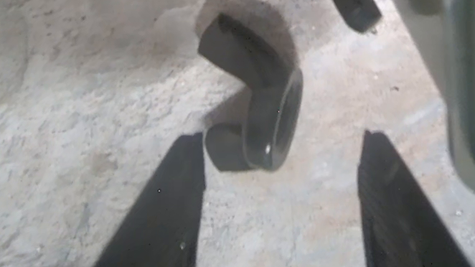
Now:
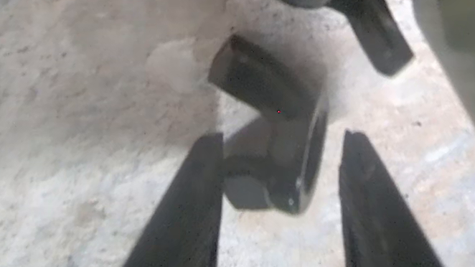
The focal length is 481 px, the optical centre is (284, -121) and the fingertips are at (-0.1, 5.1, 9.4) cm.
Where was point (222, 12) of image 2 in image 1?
out of view
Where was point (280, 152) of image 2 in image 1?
[257, 116]
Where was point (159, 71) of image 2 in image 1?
[165, 34]
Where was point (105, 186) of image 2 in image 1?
[118, 139]
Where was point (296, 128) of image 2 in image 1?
[272, 95]
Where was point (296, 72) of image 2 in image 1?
[279, 41]
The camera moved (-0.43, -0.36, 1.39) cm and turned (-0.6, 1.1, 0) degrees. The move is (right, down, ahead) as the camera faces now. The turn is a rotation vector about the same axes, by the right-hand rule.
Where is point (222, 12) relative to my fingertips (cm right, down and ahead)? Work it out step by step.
Same point in image 1: out of view, so can't triangulate
Depth ~ 9.0 cm
Right of the camera ~ -1.1 cm
Down from the camera ~ 2.3 cm
From the fingertips = (right, down, depth) - fingertips = (-1.1, 2.3, 9.0) - (-0.1, 5.1, 9.4) = (-1.0, -2.8, -0.4) cm
Would closing now pinch that exact spot? no
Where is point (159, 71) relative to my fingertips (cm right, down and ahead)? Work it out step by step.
Same point in image 1: (165, 34)
Lens distortion: small
With the camera's turn undone = (165, 34) rotated by (0.6, -1.1, 0) degrees = (156, 29)
Shift in y = 29 - 71 = -42 px
Pixels from centre = 29 - (-121) = 150 px
Depth = (focal length * move down - pixels from centre * move ahead) / shift = (481 * (-0.36) - 150 * 1.39) / (-42) = (-173.16 - 208.5) / (-42) = -381.66 / (-42) = 9.1 cm
Right of the camera ~ -2.3 cm
Down from the camera ~ 3.4 cm
From the fingertips = (right, down, depth) - fingertips = (-2.3, 3.4, 9.1) - (-0.1, 5.1, 9.4) = (-2.2, -1.7, -0.3) cm
Would closing now pinch that exact spot? maybe
